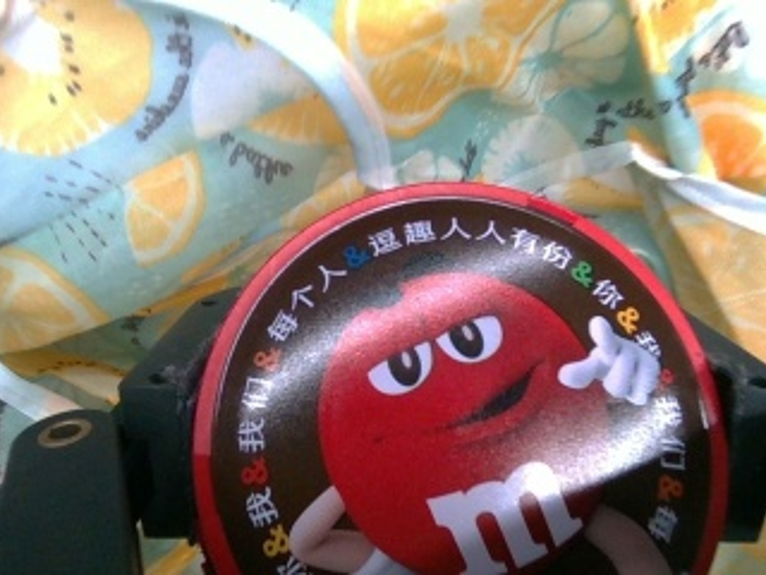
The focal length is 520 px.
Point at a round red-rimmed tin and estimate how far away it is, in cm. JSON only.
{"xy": [388, 406], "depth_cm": 6.9}
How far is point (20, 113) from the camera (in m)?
0.110
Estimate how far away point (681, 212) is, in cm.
12.9
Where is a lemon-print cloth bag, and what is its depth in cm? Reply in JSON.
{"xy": [144, 156], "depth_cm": 12.8}
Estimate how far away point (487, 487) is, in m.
0.068
